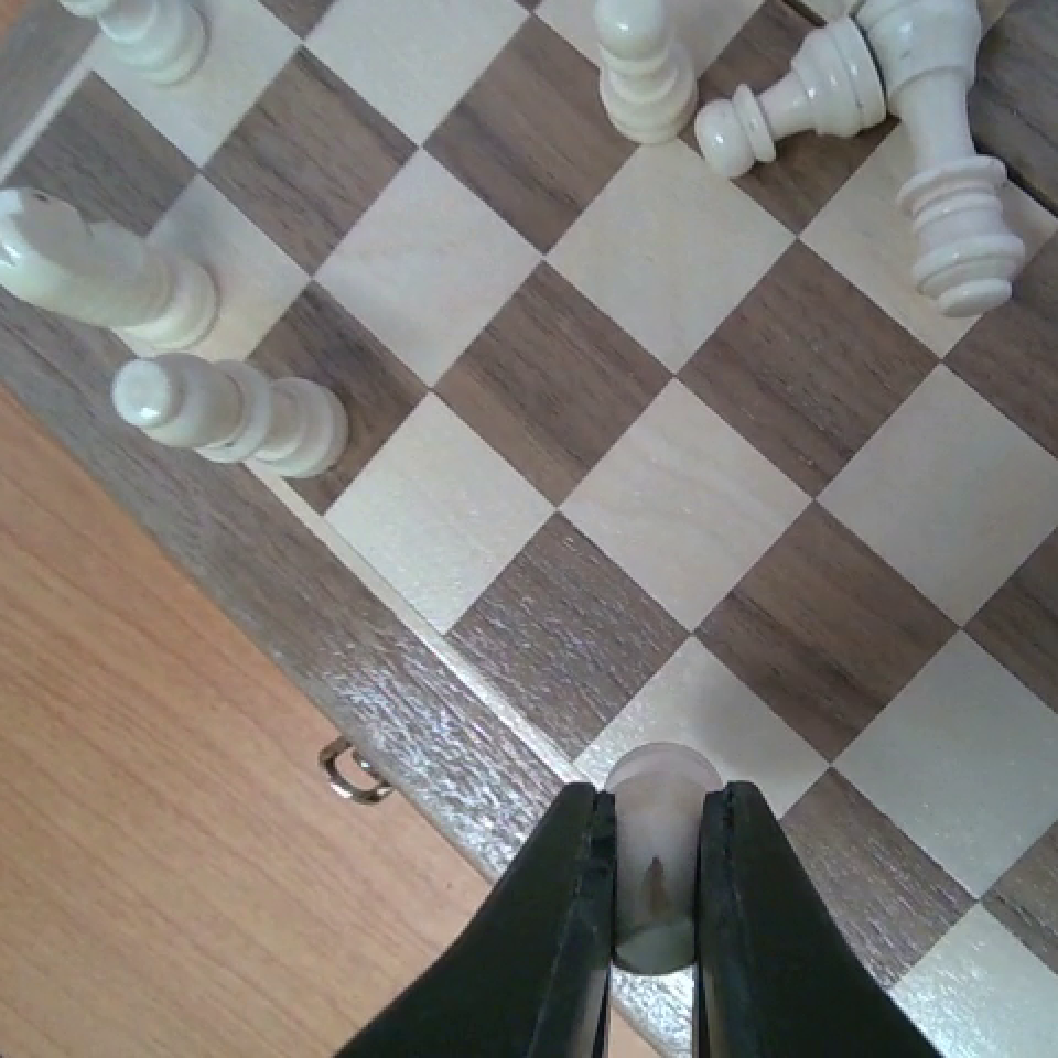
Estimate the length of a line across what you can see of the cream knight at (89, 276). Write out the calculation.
True size ≈ 1.6 cm
Opposite edges: (71, 319), (112, 223)
Size in pixels = √((112 − 71)² + (319 − 223)²) = 104 px
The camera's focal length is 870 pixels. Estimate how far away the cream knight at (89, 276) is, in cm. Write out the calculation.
Distance = focal length × true size / size in pixels = 870 × 1.6 / 104 = 13.4 cm
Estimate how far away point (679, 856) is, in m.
0.089
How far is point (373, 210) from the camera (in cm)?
15.1
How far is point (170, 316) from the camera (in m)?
0.147
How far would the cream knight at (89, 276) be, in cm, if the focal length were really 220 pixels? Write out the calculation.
Distance = focal length × true size / size in pixels = 220 × 1.6 / 104 = 3.4 cm
